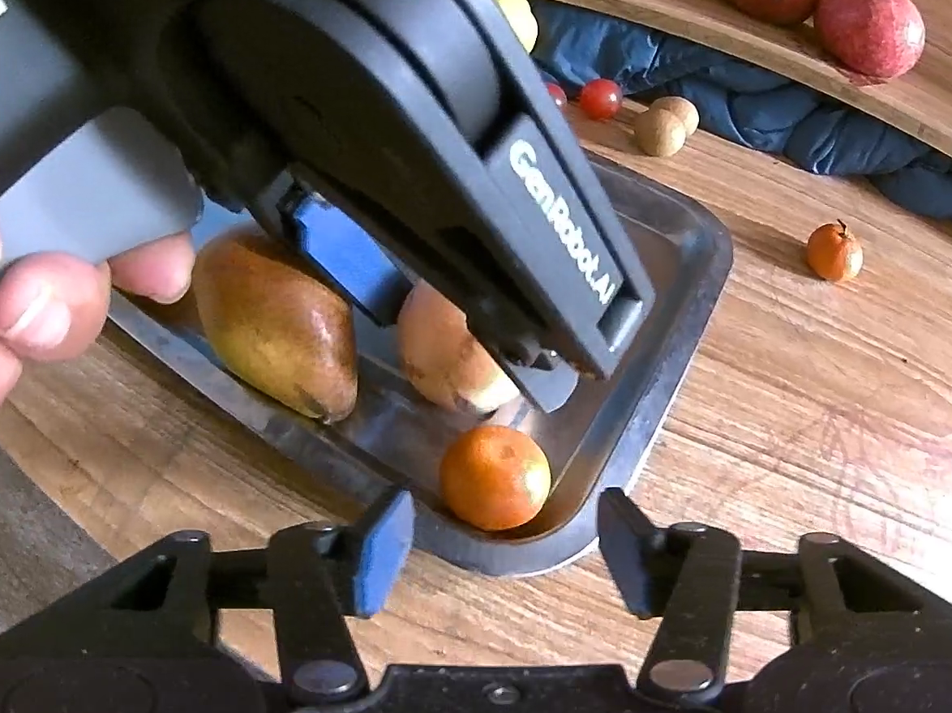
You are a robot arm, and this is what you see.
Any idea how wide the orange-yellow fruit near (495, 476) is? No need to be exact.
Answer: 3 cm
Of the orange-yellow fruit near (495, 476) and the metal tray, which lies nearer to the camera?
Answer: the orange-yellow fruit
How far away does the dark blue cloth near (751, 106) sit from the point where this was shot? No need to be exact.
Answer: 32 cm
